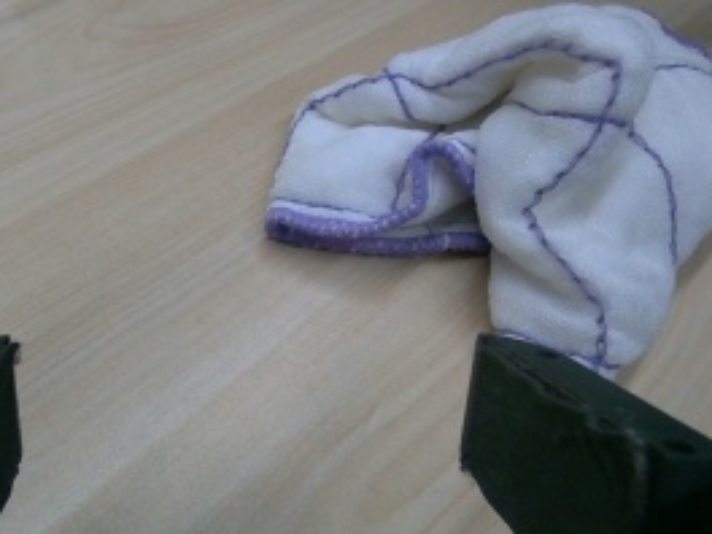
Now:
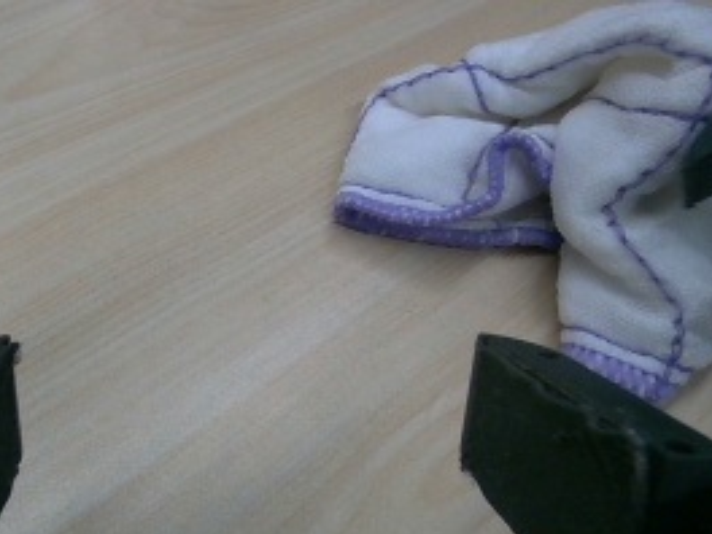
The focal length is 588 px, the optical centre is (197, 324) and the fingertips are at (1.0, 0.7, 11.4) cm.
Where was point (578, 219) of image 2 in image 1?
[500, 224]
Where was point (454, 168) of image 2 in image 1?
[381, 178]
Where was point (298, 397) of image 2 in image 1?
[233, 420]
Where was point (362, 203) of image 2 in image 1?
[291, 218]
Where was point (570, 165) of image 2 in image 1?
[490, 170]
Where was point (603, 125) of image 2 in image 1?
[519, 129]
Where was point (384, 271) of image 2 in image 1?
[318, 284]
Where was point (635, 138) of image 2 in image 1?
[548, 141]
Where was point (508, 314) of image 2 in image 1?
[442, 320]
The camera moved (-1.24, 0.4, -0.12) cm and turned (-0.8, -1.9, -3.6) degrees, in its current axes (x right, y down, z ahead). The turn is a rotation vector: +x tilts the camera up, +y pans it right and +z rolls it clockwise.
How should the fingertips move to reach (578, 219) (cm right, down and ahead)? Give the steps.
Same point in image 1: (500, 224)
Lens distortion: small
With the camera's turn undone = (500, 224) rotated by (0.8, 1.9, 3.6) degrees = (532, 234)
Parallax in x = 532 - 578 = -46 px
Pixels from centre = 532 - 197 = 335 px
Depth = (focal length * move right - pixels from centre * move ahead) / parallax = (588 * (-1.24) - 335 * (-0.12)) / (-46) = (-729.12 - (-40.2)) / (-46) = -688.92 / (-46) = 15.0 cm
Right of the camera = (x - centre x) * depth / focal length = (578 - 197) * 15.0 / 588 = 9.7 cm
Down from the camera = (y - centre y) * depth / focal length = (219 - 324) * 15.0 / 588 = -2.7 cm
From the fingertips = (right, down, depth) - fingertips = (9.7, -2.7, 15.0) - (1.0, 0.7, 11.4) = (8.7, -3.4, 3.6) cm
If I closed now, would that point be between the fingertips? no
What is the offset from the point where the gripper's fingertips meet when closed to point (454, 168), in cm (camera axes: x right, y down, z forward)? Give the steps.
Same point in image 1: (381, 178)
Lens distortion: small
With the camera's turn undone = (381, 178) rotated by (0.8, 1.9, 3.6) degrees = (413, 180)
Parallax in x = 413 - 454 = -41 px
Pixels from centre = 413 - 197 = 216 px
Depth = (focal length * move right - pixels from centre * move ahead) / parallax = (588 * (-1.24) - 216 * (-0.12)) / (-41) = (-729.12 - (-25.92)) / (-41) = -703.2 / (-41) = 17.2 cm
Right of the camera = (x - centre x) * depth / focal length = (454 - 197) * 17.2 / 588 = 7.5 cm
Down from the camera = (y - centre y) * depth / focal length = (168 - 324) * 17.2 / 588 = -4.6 cm
From the fingertips = (right, down, depth) - fingertips = (7.5, -4.6, 17.2) - (1.0, 0.7, 11.4) = (6.5, -5.3, 5.8) cm
If I closed now, would that point be between the fingertips? no
